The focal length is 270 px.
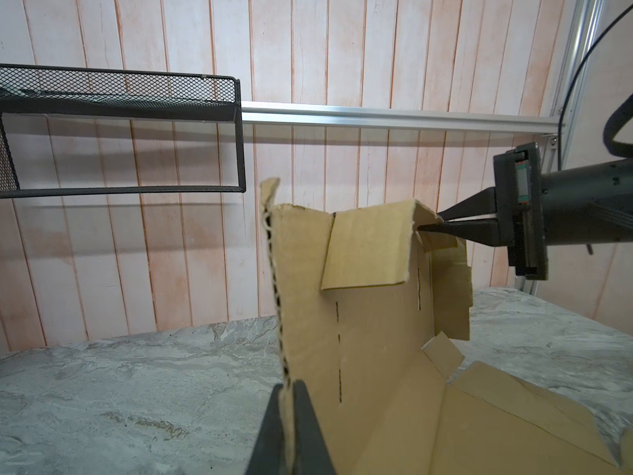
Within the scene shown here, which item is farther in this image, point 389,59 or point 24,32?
point 389,59

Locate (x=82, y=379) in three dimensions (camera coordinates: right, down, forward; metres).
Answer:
(-0.351, 0.198, 0.357)

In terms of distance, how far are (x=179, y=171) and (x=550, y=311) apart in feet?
2.68

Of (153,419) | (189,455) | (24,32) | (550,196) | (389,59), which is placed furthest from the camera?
(389,59)

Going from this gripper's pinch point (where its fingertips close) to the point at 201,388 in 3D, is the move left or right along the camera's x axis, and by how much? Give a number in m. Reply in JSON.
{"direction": "left", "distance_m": 0.155}

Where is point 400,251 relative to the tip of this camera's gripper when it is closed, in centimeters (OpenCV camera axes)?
(4.4, -4.8, 1.9)

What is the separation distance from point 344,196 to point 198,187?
31.3 centimetres

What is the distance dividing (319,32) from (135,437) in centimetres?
64.8

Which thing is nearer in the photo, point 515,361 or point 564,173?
point 564,173

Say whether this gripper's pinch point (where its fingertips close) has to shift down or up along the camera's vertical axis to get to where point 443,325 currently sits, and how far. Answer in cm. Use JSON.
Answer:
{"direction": "down", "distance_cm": 5.0}

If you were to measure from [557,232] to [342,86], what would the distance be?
1.417ft

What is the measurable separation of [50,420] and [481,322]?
72.3 cm

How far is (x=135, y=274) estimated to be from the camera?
46.2cm

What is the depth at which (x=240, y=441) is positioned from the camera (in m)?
0.29

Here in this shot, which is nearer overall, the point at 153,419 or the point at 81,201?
the point at 153,419

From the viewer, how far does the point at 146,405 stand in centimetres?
32.4

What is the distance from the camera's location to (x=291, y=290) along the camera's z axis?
9.3cm

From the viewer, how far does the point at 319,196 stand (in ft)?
1.84

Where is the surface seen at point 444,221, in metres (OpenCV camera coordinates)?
(0.123, -0.014, 0.277)

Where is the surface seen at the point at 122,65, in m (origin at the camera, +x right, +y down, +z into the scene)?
(-0.313, -0.258, 0.403)

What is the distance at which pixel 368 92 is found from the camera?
55.5cm

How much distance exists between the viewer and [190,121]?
45.2 centimetres

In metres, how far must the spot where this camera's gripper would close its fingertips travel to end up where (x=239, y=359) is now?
0.37

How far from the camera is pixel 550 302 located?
0.73 m

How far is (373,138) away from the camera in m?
0.58

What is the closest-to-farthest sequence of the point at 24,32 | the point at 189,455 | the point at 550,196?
the point at 550,196 → the point at 189,455 → the point at 24,32

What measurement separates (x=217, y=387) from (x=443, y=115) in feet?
2.02
